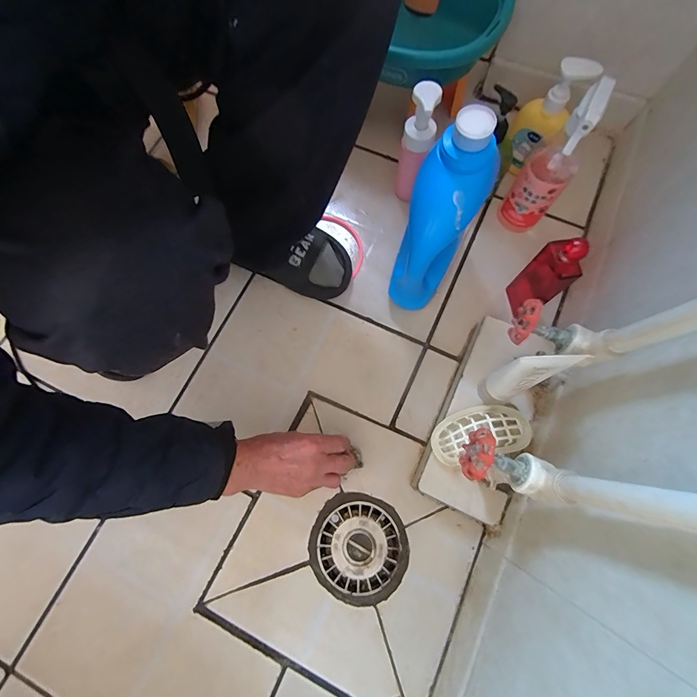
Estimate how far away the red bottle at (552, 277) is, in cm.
49.0
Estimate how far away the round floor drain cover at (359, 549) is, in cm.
48.7
